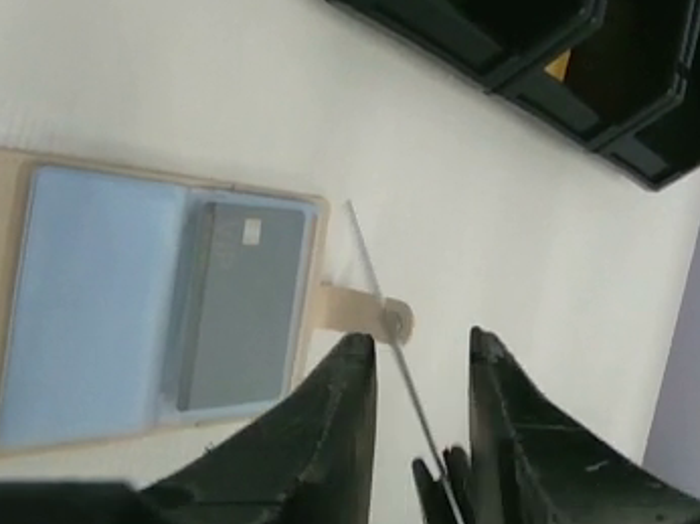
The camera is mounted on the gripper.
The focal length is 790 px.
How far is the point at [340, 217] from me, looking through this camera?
15.1in
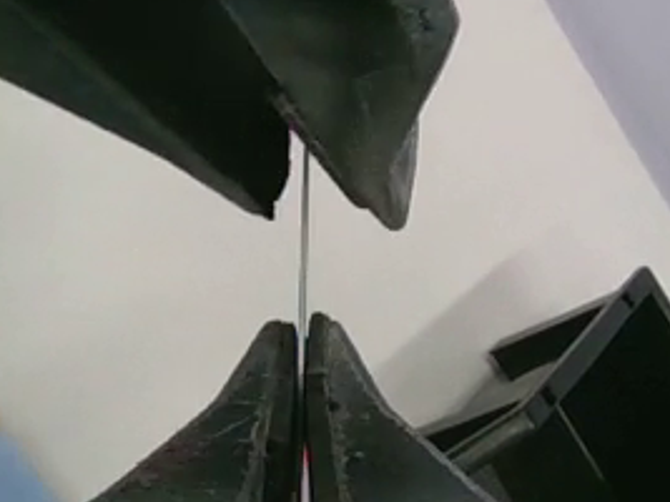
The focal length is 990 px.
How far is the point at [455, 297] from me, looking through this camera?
18.8in
